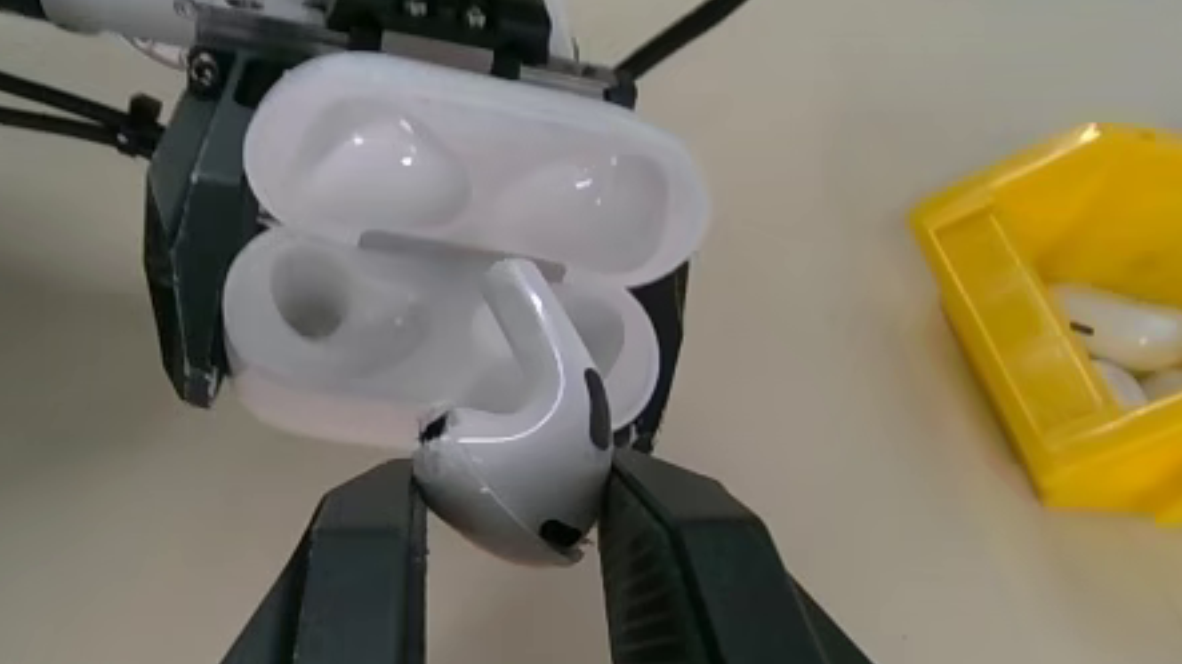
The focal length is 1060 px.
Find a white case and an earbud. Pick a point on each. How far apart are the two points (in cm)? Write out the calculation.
White case: pixel (404, 174), depth ≈ 12.0 cm
Earbud: pixel (516, 481), depth ≈ 9.4 cm
Offset in the image plane ≈ 3.5 cm
Depth offset = 12.0 - 9.4 = 2.6 cm
Distance = sqrt(offset in the image plane^2 + depth offset^2) = sqrt(3.5^2 + 2.6^2) = 4.4 cm
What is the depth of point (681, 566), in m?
0.074
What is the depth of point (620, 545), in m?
0.087
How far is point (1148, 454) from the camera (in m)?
0.319
